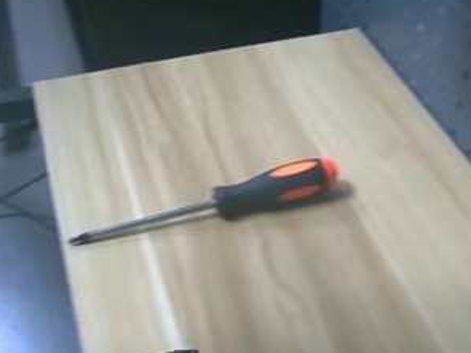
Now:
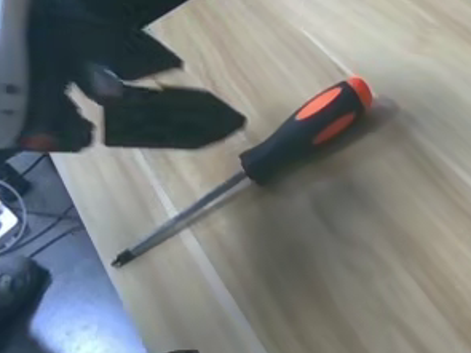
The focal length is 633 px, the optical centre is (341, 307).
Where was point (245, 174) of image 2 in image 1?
[212, 205]
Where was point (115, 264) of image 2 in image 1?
[72, 242]
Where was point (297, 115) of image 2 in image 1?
[272, 172]
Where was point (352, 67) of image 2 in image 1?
[327, 151]
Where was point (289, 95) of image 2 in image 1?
[269, 154]
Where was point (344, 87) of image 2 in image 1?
[317, 163]
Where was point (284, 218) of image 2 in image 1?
[235, 250]
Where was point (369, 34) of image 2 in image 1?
[349, 131]
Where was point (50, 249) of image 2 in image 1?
out of view
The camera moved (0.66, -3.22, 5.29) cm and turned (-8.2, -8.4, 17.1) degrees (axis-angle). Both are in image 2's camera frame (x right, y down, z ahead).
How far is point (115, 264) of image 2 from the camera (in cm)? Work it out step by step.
Match in image 1: (72, 242)
Lens distortion: small
Corrected for the turn = (72, 242) rotated by (8.2, 8.4, -17.1) degrees = (151, 222)
Shift in y = 222 - 264 = -42 px
Pixels from centre = 222 - 307 = -85 px
Depth = (focal length * move down - pixels from centre * move ahead) / shift = (633 * (-3.22) - (-85) * 5.29) / (-42) = (-2038.26 - (-449.65)) / (-42) = -1588.61 / (-42) = 37.8 cm
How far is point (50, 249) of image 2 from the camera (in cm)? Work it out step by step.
Match in image 1: out of view, so can't triangulate
Depth ≈ 137.0 cm
